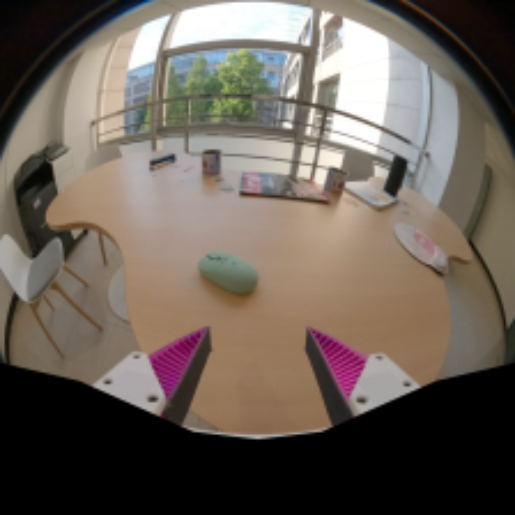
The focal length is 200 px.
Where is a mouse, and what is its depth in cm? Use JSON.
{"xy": [228, 272], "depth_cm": 30.0}
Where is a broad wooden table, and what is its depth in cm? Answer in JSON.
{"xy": [277, 288], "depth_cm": 31.8}
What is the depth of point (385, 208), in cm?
64.5
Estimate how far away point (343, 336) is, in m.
0.259
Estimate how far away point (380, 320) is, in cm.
28.0
